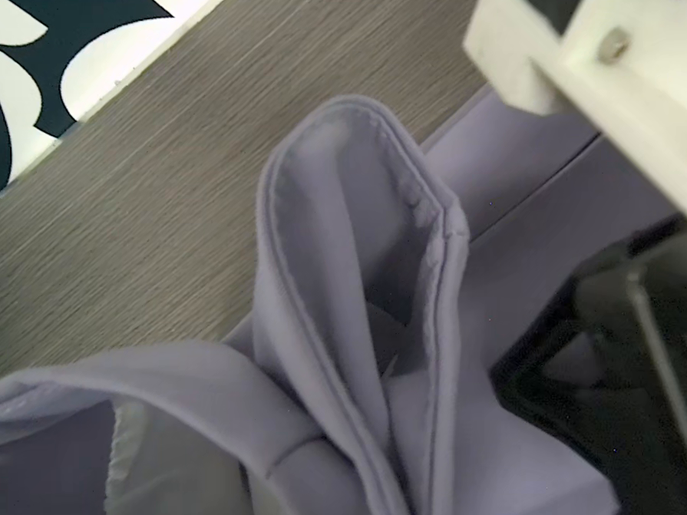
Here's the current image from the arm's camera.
The camera sees the spot at pixel column 104, row 236 at a depth of 320 millimetres.
The camera sees the spot at pixel column 97, row 340 at a depth of 305 millimetres.
The camera sees the spot at pixel column 8, row 38 at a depth of 340 millimetres.
The camera sees the spot at pixel column 198, row 140 at a depth of 302 millimetres.
